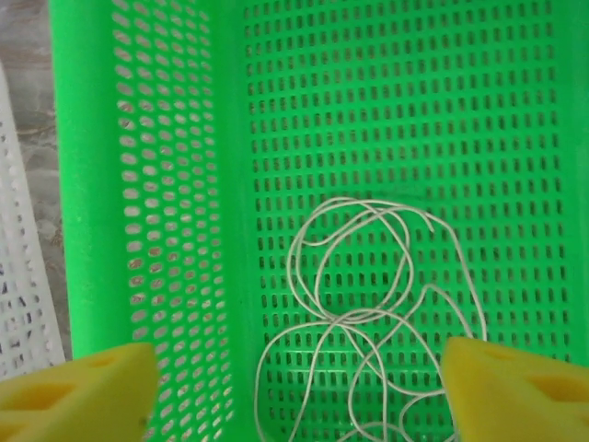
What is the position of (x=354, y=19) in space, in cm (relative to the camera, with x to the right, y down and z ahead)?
(3.4, -11.5, 20.4)

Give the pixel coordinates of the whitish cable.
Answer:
(363, 317)

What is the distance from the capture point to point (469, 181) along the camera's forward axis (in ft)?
0.639

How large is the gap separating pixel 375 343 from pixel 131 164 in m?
0.159

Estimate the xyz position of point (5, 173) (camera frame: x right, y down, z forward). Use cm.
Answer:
(-20.1, -3.3, 24.5)

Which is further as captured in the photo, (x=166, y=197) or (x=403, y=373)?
(x=403, y=373)

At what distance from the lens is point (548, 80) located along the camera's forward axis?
187 millimetres

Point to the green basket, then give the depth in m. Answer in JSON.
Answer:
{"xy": [83, 184], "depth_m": 0.132}

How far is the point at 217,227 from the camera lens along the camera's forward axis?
0.660 feet

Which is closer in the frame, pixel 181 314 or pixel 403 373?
pixel 181 314

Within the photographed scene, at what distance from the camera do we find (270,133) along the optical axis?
8.41 inches

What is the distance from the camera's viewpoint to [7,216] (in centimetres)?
24.6

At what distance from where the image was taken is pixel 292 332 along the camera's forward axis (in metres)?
0.214

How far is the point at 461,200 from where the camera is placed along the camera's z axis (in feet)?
0.643

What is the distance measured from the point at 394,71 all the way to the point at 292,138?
2.70 inches

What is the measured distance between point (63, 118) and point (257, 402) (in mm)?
183

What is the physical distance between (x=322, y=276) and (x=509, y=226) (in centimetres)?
10.5

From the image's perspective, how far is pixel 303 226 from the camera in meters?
0.203
